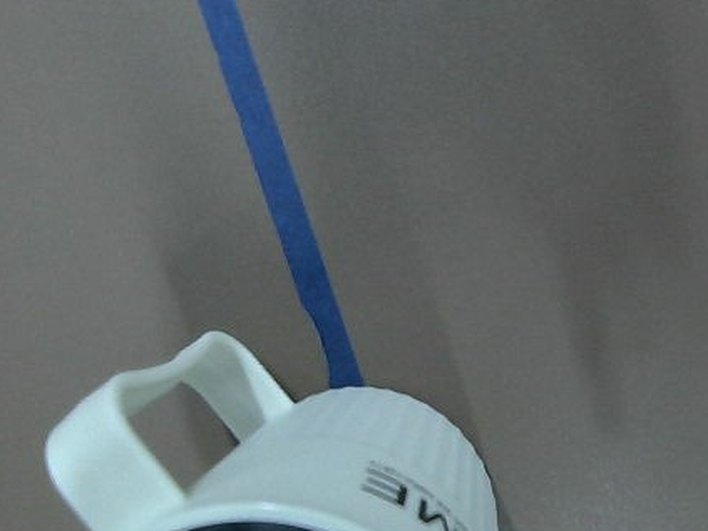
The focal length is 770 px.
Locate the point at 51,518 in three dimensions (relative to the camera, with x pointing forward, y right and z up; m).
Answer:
(0.244, -0.092, -0.077)

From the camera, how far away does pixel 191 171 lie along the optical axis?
0.748 ft

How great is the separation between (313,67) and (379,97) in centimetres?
2.0

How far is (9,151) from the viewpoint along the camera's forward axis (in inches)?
9.36

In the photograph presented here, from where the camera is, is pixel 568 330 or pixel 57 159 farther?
pixel 57 159

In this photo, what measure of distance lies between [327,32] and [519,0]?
5.4cm

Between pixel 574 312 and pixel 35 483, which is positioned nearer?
pixel 574 312

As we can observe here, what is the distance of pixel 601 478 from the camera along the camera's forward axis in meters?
0.213

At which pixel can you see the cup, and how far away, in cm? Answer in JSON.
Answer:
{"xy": [340, 443], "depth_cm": 16.3}

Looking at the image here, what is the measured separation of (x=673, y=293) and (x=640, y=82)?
0.191ft

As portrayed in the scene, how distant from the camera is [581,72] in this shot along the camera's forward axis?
0.206 meters

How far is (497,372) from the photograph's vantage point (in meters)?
0.216

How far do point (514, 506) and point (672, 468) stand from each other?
1.80 inches

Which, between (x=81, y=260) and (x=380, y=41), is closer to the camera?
(x=380, y=41)

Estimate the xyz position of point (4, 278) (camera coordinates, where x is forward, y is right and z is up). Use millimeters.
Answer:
(241, -104, -4)

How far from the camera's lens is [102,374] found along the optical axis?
0.238 m

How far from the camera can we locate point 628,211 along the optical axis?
8.13 inches

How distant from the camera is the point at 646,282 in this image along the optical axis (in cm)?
20.7
